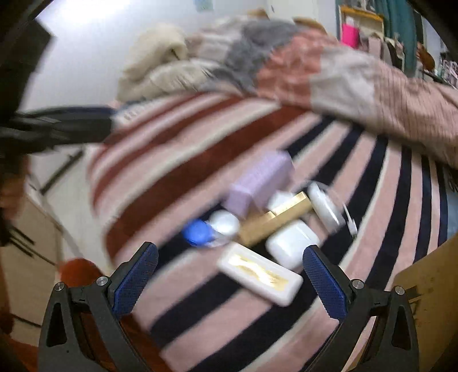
1. Could a parallel gripper set to 2 cm close around the purple box at column 269, row 174? Reply YES or NO.
NO.
2. What's farther from the viewpoint: the purple box at column 269, row 174 or the white charger block at column 256, row 273?
The purple box is farther.
